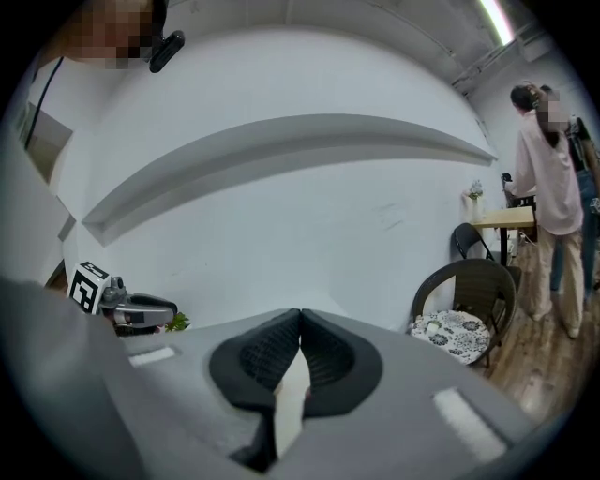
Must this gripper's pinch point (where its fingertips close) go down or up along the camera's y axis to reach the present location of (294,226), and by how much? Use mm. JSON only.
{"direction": "up", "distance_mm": 106}

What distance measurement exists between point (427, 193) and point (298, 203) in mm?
867

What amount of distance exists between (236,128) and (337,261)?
67.6 cm

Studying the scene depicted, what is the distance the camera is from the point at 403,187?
696 millimetres

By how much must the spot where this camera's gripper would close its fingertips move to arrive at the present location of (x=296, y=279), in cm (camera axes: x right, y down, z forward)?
(-1.2, 12.1, 48.2)

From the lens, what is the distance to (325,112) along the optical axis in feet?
1.497

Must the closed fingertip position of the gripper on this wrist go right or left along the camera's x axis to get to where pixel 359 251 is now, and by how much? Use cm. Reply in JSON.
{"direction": "right", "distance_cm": 28.2}

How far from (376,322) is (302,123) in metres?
1.024

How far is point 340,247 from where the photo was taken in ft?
2.042

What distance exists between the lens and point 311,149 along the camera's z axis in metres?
0.616

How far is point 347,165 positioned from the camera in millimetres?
642

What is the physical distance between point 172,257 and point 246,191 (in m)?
0.455

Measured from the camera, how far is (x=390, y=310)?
2.166 feet

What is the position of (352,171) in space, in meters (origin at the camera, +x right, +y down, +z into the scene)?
(0.259, -0.340, 0.646)

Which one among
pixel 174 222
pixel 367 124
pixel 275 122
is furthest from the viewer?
pixel 367 124

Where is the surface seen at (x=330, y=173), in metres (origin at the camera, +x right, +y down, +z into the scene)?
(0.138, -0.308, 0.626)

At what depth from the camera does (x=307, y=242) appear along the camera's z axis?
0.600m

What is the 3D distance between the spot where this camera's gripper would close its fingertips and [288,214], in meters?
0.512

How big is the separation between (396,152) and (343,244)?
69.4cm

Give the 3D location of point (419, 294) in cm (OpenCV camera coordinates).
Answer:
(71.3, 33.7, 67.3)

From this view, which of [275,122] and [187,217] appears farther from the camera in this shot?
[187,217]

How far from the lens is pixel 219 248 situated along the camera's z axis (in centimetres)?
54.4

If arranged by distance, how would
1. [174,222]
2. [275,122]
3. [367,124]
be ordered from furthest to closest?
[367,124]
[174,222]
[275,122]

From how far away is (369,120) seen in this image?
1.728ft

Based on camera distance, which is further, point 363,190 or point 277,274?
point 363,190

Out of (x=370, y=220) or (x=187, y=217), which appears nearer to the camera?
(x=187, y=217)

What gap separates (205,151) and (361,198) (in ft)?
2.389
